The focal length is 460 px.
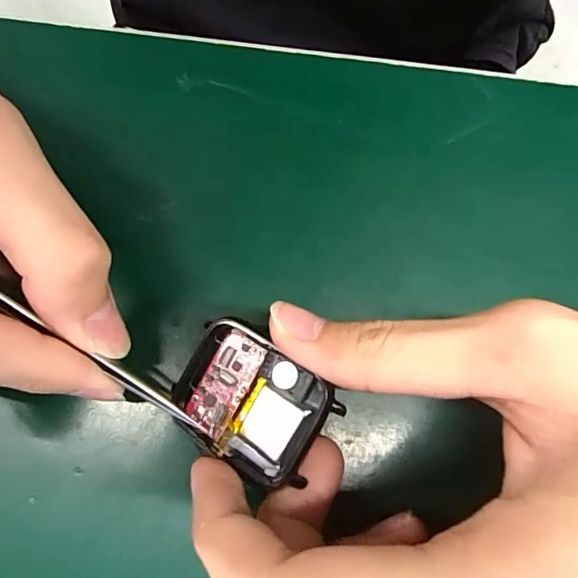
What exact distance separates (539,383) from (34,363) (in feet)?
0.385

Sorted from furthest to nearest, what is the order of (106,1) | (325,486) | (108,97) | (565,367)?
(106,1)
(108,97)
(325,486)
(565,367)

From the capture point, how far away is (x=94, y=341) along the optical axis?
12.5 cm

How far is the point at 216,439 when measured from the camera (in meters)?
0.134

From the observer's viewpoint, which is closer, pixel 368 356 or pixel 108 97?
pixel 368 356

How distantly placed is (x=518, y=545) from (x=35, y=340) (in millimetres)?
111

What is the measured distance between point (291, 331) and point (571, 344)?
0.216 ft

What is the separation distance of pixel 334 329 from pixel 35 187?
0.083m

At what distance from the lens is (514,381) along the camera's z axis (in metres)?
0.103

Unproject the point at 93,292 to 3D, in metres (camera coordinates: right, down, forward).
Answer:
(-0.051, 0.001, 0.121)

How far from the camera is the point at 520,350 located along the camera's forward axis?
0.341 feet

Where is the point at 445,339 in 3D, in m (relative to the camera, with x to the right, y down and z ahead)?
(0.038, 0.012, 0.111)

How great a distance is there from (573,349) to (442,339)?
0.027 meters

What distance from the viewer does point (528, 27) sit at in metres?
0.374

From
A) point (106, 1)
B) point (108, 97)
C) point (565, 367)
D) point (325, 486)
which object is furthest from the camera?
point (106, 1)

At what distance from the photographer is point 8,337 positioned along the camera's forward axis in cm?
10.9

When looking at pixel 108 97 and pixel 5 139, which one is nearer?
pixel 5 139

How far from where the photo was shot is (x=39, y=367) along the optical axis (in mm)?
115

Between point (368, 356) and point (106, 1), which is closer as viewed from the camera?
point (368, 356)

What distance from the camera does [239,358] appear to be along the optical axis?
13.6cm

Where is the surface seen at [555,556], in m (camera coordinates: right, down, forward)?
(0.042, 0.042, 0.072)

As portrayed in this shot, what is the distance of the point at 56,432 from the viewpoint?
175 mm
